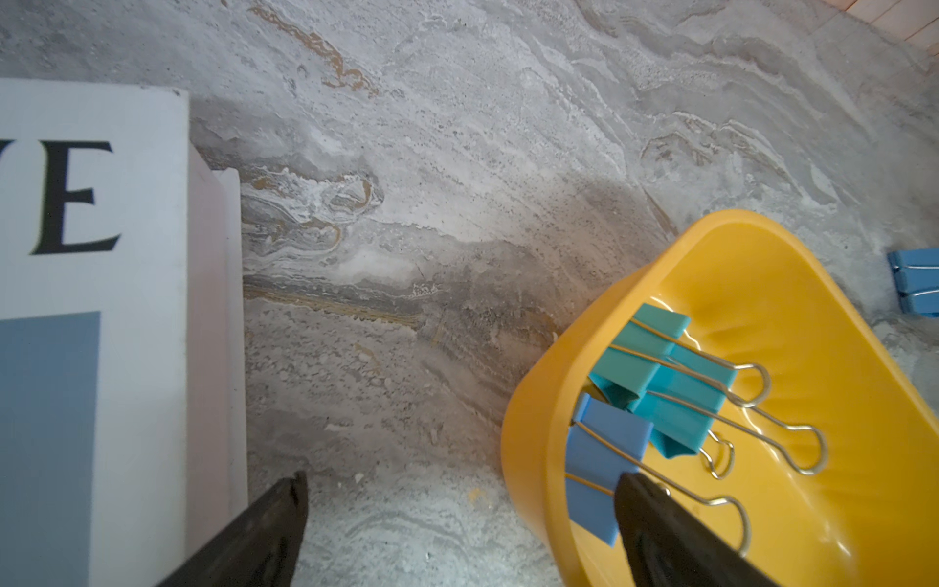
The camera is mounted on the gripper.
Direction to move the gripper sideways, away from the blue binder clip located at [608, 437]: left.
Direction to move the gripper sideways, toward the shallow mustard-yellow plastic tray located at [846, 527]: right.
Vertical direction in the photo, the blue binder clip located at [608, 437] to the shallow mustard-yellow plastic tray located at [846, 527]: down.
